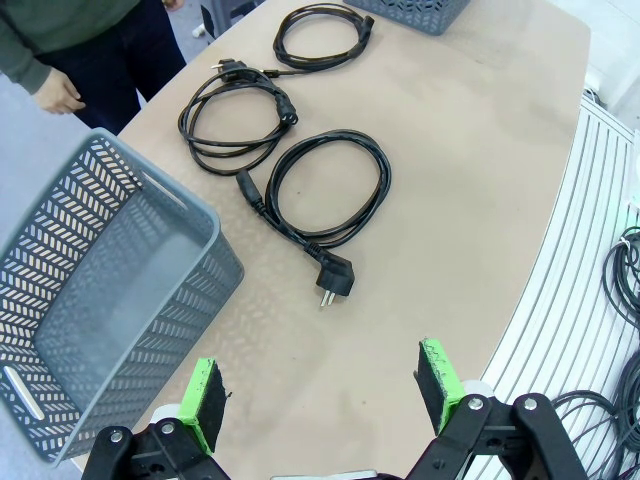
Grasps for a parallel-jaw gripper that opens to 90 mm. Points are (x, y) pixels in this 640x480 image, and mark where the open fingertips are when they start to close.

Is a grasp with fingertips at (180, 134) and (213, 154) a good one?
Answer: No

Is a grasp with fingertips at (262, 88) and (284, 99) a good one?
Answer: No

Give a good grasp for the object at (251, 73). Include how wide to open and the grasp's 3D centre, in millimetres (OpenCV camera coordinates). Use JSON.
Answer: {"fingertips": [[259, 98], [286, 88]], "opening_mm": 41, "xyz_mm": [-65, -212, 475]}

